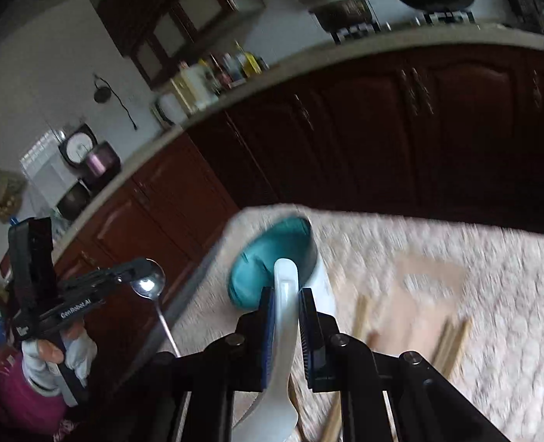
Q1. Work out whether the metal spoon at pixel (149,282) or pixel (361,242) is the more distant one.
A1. Pixel (361,242) is the more distant one.

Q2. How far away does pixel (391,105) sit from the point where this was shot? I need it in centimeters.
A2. Roughly 60.7 cm.

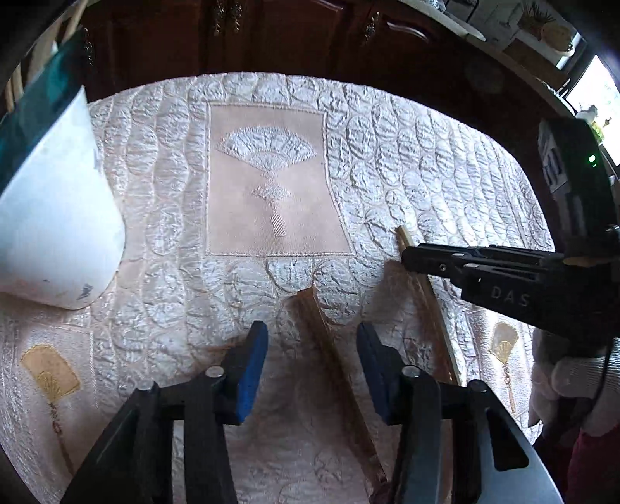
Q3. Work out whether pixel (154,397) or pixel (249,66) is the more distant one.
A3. Pixel (249,66) is the more distant one.

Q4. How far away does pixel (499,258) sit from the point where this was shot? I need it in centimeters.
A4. Roughly 10.8 cm.

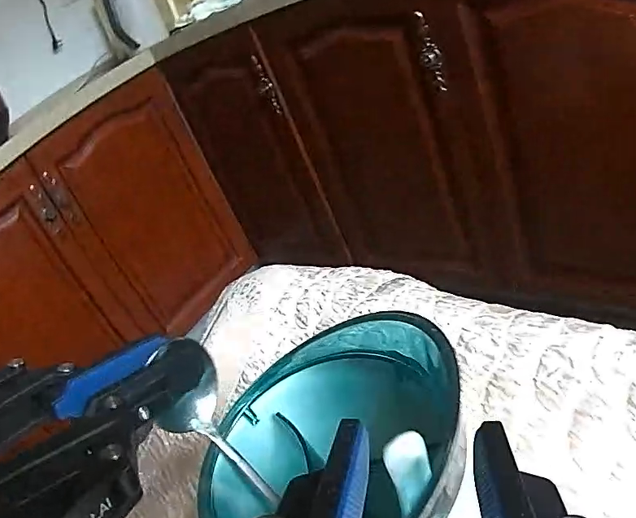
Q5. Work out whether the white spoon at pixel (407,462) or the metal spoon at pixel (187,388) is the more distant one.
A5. The metal spoon is the more distant one.

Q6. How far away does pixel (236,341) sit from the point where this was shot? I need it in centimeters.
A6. Roughly 38.8 cm.

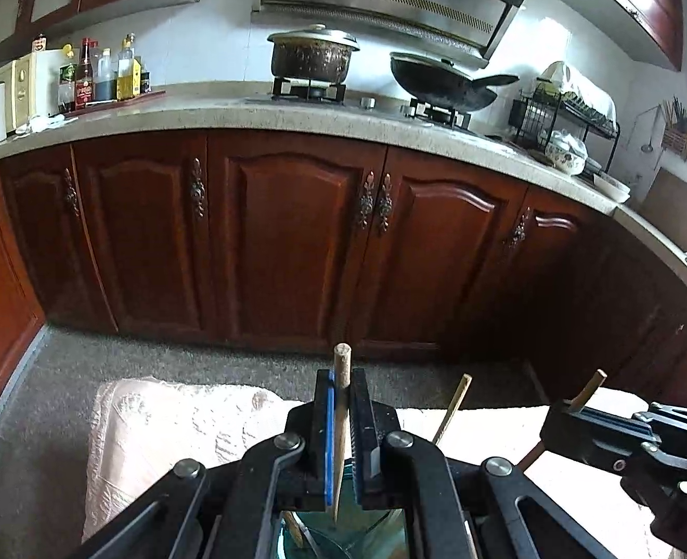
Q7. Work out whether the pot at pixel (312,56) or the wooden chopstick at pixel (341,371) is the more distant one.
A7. The pot is the more distant one.

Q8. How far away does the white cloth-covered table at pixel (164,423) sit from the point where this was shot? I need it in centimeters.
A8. Roughly 26.1 cm.

